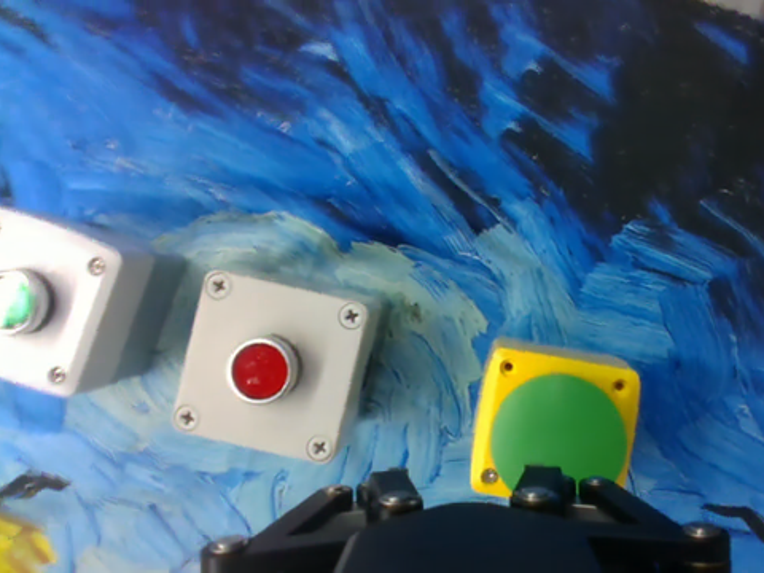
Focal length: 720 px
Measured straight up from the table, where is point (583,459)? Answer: 8.3 cm
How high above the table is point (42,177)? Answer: 0.0 cm
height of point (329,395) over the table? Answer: 7.9 cm
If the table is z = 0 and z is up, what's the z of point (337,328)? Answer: 8.0 cm
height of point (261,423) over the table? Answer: 8.1 cm
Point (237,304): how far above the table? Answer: 8.1 cm
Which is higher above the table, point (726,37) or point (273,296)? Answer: point (273,296)
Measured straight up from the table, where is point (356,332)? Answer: 7.9 cm
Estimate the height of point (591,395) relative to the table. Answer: 8.4 cm
